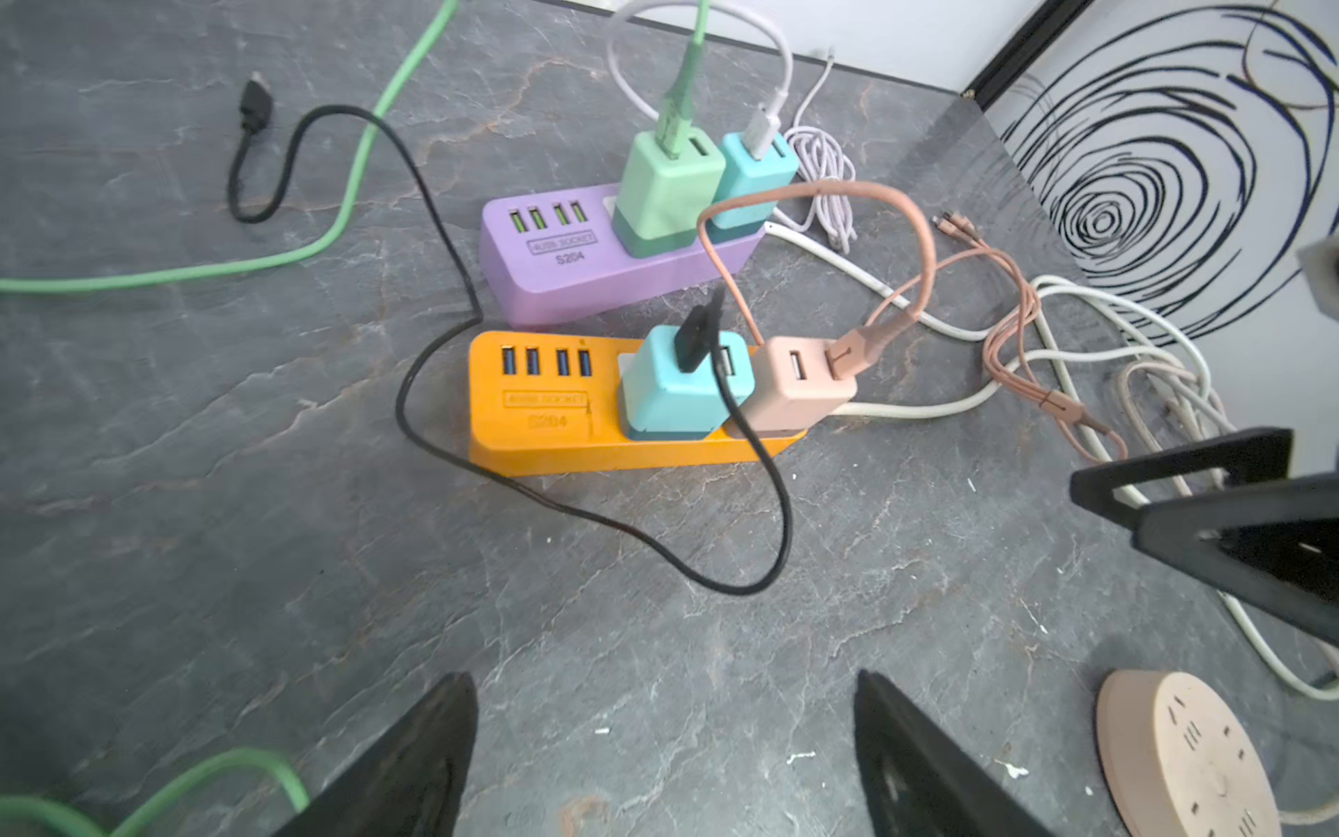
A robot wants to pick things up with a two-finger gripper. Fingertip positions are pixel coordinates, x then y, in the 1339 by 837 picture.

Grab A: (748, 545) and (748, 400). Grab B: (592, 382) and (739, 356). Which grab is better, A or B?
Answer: B

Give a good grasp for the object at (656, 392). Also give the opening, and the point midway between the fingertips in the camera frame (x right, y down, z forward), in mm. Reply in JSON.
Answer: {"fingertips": [[689, 488], [698, 299]], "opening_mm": 74, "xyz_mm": [11, -14, 171]}

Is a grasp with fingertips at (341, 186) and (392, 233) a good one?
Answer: Yes

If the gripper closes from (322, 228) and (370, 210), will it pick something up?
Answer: No

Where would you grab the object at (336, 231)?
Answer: [[324, 197], [372, 241]]

